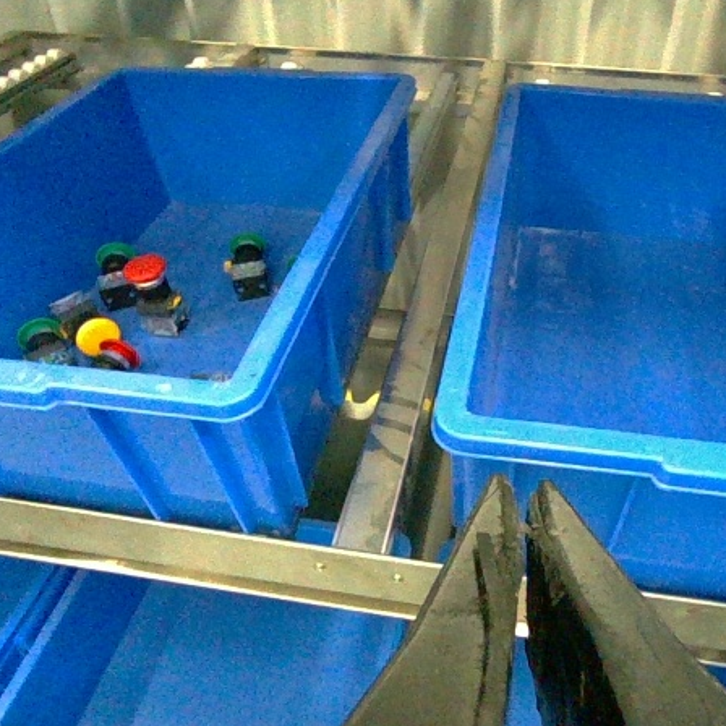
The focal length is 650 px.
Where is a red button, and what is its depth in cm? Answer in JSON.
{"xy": [145, 269], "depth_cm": 62.0}
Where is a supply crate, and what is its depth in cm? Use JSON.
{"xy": [187, 399], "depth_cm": 35.1}
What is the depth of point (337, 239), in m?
0.470
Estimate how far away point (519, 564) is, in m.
0.081
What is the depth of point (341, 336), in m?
0.527
